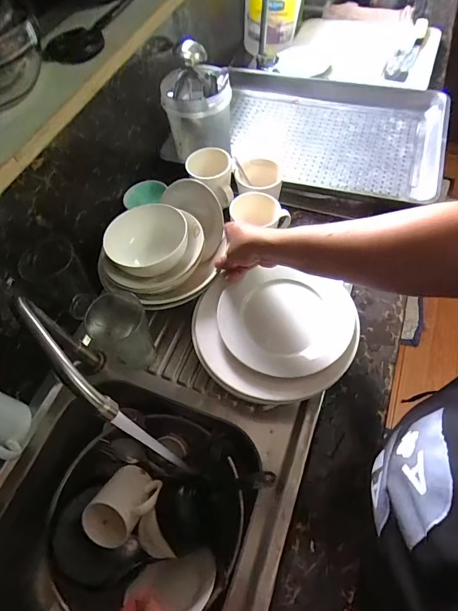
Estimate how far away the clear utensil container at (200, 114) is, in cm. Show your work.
Edges: (183, 68), (183, 164)
Real size ≈ 19.6 cm
Size in pixels = 164 - 68 = 96 px
Focal length ≈ 360 px
Distance = focal length × real size / size in pixels = 360 × 19.6 / 96 = 73.5 cm
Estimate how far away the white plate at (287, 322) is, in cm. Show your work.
Edges: (216, 322), (354, 322)
Real size ≈ 21.1 cm
Size in pixels = 354 - 216 = 138 px
Distance = focal length × real size / size in pixels = 360 × 21.1 / 138 = 55.0 cm
